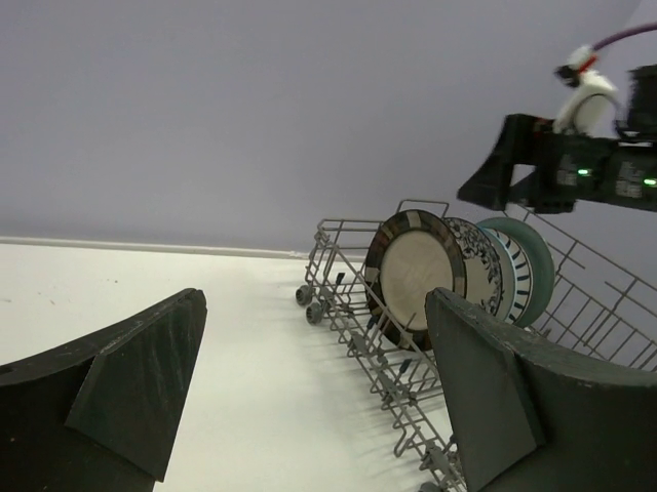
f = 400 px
The z-distance from the camera to the spot at x=228, y=37 is 23.5 inches.
The z-distance from the camera to the spot at x=48, y=275 is 23.3 inches.
The z-distance from the camera to the spot at x=12, y=371 is 3.0 inches.
The z-distance from the camera to the spot at x=94, y=466 is 3.2 inches.
The z-distance from the camera to the spot at x=399, y=154 is 32.5 inches.
